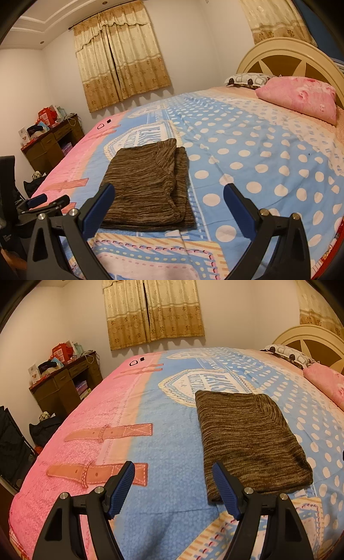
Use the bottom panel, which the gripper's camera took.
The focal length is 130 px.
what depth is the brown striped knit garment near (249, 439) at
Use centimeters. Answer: 19.3 centimeters.
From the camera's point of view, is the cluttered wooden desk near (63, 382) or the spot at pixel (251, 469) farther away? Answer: The cluttered wooden desk near (63, 382).
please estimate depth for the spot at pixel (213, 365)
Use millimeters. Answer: 619 millimeters.
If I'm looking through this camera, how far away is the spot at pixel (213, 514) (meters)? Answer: 0.135 meters.
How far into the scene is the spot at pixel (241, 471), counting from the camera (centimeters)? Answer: 15.9 centimeters.
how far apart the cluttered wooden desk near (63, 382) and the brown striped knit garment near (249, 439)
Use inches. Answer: 67.3 inches.
